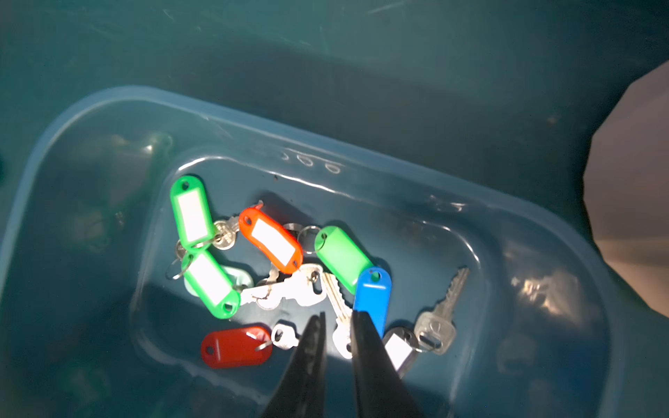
Suppose a haze effect is added that grows stronger toward the top of the picture; which of the red-tagged key @ (238, 347) or the green-tagged key @ (340, 254) looks hazier? The green-tagged key
If the red-tagged key @ (238, 347) were stacked directly on top of the green-tagged key @ (340, 254), which way would the red-tagged key @ (238, 347) have to shift sideways in the image: right or left? Right
If I stand where the camera is, which way do I move my hand to go from the green-tagged key @ (340, 254) to the red-tagged key @ (238, 347), left or right? Left
Cropping away the upper part of the picture bit by bit, which of the red-tagged key @ (238, 347) or the green-tagged key @ (340, 254) is the last to remain? The red-tagged key
